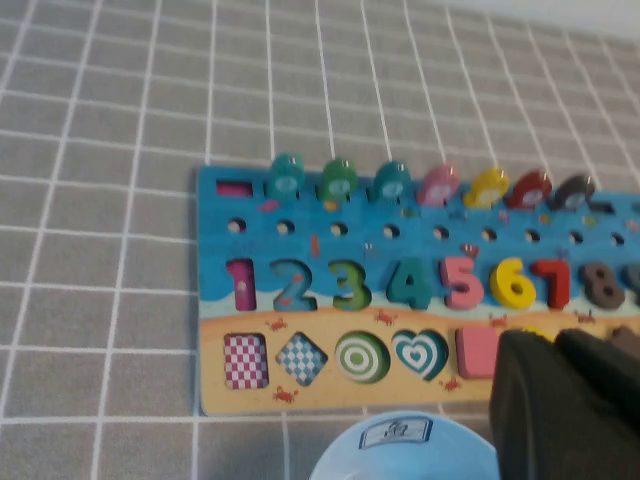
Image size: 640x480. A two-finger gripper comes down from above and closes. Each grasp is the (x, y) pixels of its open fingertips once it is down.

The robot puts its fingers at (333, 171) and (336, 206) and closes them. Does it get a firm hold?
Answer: Yes

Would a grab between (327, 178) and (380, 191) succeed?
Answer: No

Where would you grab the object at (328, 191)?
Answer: [[307, 184], [362, 196]]

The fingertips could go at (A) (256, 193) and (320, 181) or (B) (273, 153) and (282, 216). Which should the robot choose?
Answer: B

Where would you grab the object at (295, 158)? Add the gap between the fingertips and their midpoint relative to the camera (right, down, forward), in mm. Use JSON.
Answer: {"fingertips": [[253, 161], [308, 212]], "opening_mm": 56, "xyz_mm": [-28, -42, 419]}

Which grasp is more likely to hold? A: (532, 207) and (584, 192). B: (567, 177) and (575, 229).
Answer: B

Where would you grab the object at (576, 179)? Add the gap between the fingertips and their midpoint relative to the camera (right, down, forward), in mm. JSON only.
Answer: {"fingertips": [[540, 184], [594, 218]], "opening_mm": 47, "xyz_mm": [192, -36, 479]}

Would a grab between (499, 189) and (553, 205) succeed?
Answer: No

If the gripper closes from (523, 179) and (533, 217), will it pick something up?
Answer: Yes

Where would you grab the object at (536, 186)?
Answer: [[510, 181], [533, 216]]

